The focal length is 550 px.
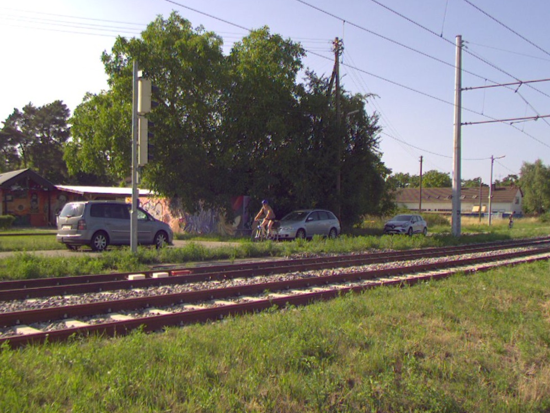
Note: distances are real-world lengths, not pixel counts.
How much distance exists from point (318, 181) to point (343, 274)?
74.7 feet

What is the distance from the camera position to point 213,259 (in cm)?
1452

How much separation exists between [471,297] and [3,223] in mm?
37017

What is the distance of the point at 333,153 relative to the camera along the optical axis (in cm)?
3296

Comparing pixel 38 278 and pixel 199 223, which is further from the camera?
pixel 199 223

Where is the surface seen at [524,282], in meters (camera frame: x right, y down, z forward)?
(3.89, 1.16, 9.28)

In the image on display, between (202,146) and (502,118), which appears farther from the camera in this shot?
(202,146)

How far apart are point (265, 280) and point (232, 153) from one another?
20.9 metres

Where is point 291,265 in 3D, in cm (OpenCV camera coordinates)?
(42, 155, 1522)

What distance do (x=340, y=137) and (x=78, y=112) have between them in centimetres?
1738

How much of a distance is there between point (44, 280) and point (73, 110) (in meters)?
25.0

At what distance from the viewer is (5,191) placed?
149 ft

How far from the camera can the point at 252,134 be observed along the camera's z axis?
30947 mm

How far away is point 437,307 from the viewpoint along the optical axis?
658cm

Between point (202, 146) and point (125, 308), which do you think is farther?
point (202, 146)

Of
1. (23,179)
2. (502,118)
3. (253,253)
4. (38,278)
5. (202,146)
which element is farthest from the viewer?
(23,179)

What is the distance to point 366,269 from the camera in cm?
1352

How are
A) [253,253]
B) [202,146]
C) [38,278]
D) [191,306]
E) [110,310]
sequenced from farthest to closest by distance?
[202,146] → [253,253] → [38,278] → [191,306] → [110,310]

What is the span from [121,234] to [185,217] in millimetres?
18757

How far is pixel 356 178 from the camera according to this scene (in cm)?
3525

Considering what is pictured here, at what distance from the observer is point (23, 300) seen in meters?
7.79

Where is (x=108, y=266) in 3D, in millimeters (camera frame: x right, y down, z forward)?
(-3871, 1344, 12364)

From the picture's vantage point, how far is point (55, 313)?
6570mm
